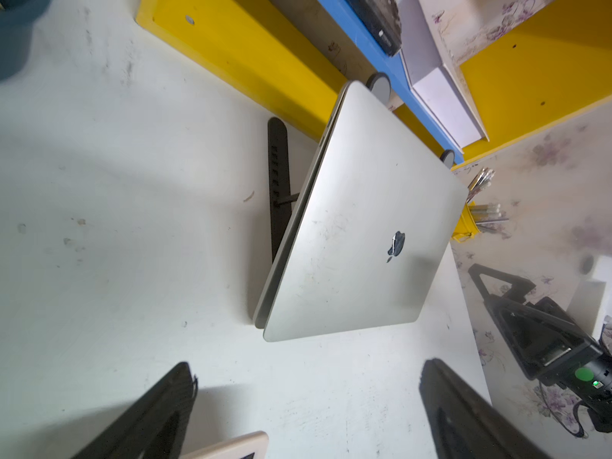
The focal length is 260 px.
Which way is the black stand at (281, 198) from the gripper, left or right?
Left.

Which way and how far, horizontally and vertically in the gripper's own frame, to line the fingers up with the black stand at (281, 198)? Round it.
4 cm to the left, then 2 cm down.

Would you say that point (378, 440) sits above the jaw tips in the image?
No.

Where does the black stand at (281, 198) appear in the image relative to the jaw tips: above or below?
Above.

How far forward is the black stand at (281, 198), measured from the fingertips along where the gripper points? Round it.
23 cm.

